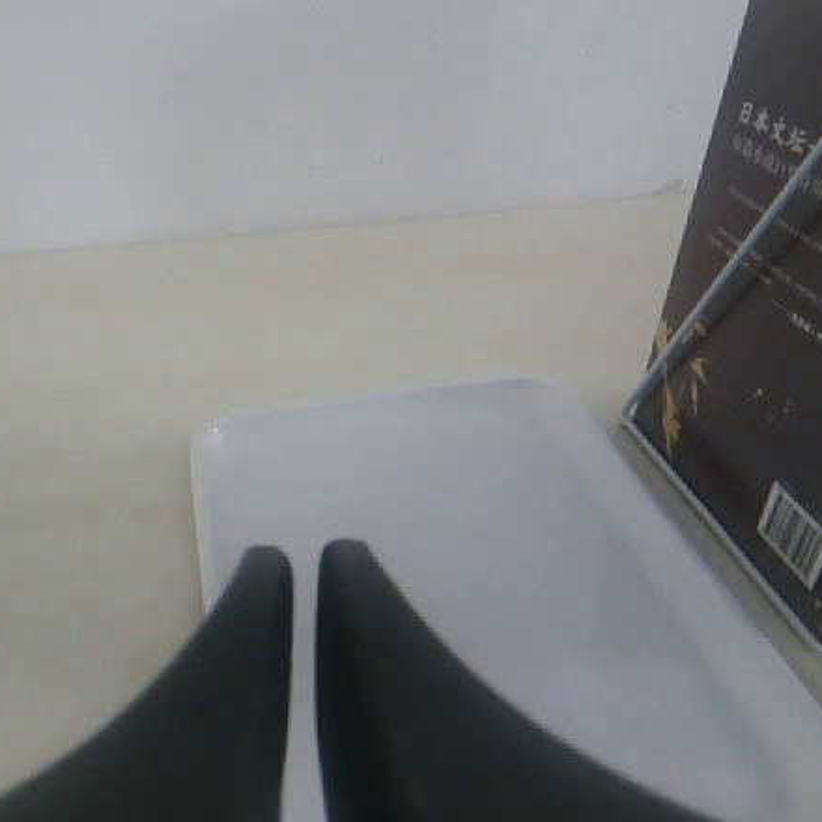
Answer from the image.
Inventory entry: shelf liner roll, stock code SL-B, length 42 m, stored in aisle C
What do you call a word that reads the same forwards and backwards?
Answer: A palindrome
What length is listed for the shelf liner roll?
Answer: 42 m
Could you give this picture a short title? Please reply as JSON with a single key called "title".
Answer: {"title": "Gripper Over an Empty White Tray"}
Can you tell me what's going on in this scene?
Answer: Two dark, blurry gripper fingers reach in from the bottom over an empty white tray on a pale surface. A dark book with Chinese writing and a barcode stands at the right, with a thin grey bar crossing in front of it. A plain white wall is behind.
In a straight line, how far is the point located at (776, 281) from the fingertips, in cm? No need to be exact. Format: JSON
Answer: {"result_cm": 30}
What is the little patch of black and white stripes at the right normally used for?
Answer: Scanning to identify a product
